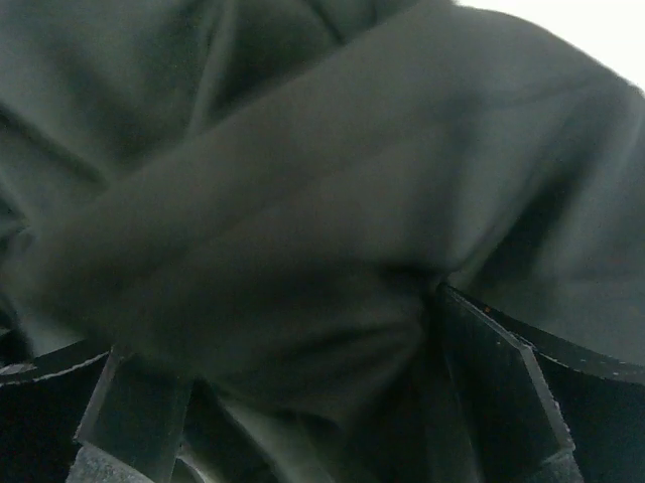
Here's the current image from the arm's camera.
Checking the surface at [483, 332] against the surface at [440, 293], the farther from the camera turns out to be the surface at [440, 293].
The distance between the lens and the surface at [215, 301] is 10 cm.
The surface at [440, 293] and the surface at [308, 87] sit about 8 cm from each other.
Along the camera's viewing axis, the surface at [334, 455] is 13 cm out.
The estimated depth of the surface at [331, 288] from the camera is 12 cm.
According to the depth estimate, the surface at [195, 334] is 10 cm from the camera.
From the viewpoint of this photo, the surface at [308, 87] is 11 cm away.
